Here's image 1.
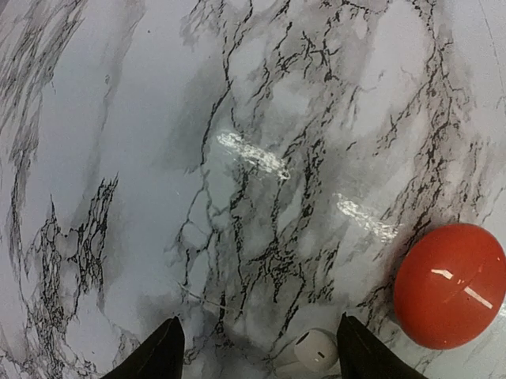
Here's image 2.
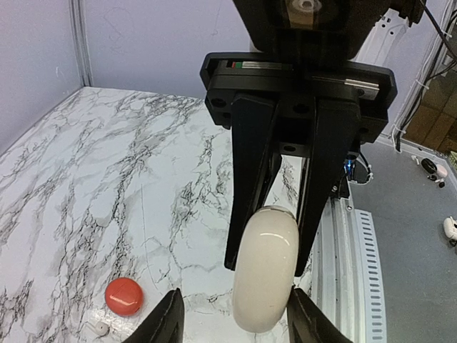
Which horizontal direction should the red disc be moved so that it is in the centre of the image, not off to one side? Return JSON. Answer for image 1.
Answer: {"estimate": "left"}
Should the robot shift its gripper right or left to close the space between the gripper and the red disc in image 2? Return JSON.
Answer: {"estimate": "left"}
